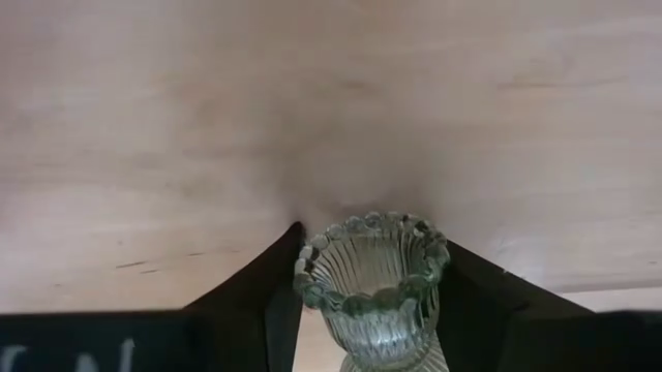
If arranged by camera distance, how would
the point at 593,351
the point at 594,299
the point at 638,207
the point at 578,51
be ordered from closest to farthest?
the point at 593,351, the point at 578,51, the point at 638,207, the point at 594,299

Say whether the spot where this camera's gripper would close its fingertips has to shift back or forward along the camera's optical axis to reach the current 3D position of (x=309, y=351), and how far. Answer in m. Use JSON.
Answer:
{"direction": "forward", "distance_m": 0.033}

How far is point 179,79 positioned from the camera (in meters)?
0.082

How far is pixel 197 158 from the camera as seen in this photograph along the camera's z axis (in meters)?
0.094

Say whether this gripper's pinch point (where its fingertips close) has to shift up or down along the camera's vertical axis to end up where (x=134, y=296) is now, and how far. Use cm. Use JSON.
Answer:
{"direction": "down", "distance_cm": 2.2}

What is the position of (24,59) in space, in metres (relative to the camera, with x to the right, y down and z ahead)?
(-0.076, -0.032, 0.082)

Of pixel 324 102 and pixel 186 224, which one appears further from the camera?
pixel 186 224

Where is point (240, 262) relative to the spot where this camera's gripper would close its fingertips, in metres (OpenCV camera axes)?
(-0.042, 0.007, 0.006)

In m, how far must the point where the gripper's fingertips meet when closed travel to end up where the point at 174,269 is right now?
0.069

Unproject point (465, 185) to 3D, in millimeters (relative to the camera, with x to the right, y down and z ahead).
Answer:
(37, -1, 94)

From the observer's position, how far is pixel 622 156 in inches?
3.43

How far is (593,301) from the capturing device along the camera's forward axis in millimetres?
117

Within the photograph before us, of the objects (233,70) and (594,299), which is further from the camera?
(594,299)

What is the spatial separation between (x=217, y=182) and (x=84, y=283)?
78 mm

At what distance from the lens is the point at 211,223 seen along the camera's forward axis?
0.107 m

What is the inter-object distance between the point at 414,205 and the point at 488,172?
0.073ft

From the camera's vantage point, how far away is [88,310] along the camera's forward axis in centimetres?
13.7

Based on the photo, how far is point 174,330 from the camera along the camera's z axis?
1.37 inches

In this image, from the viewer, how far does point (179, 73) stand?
8.1 cm

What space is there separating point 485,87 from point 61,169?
0.120 m

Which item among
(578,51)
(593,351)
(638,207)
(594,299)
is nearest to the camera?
(593,351)

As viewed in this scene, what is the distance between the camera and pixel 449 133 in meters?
0.086

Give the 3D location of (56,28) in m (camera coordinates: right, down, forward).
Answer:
(-0.065, -0.037, 0.077)

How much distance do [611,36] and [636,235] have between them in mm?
63

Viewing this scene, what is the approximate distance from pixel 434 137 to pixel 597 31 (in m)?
0.040
